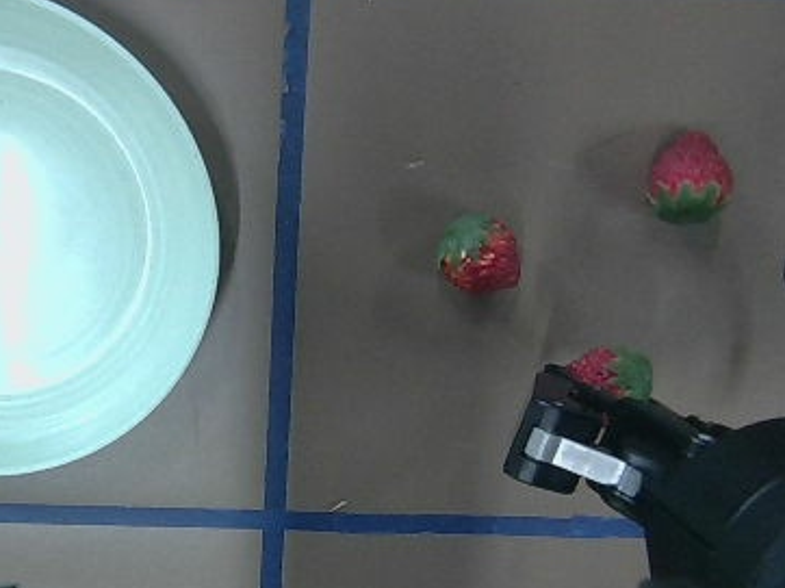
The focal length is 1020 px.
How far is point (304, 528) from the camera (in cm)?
46.9
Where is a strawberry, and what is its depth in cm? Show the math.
Location: (692, 176)
Endpoints: (657, 213), (718, 151)
Size in the image = √((718 − 657)² + (213 − 151)²) = 87 px
Actual size ≈ 3.2 cm
Depth = focal length × actual size / size in the image = 1020 × 3.2 / 87 = 37.5 cm
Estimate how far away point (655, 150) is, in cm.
41.5
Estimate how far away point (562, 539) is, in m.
0.471
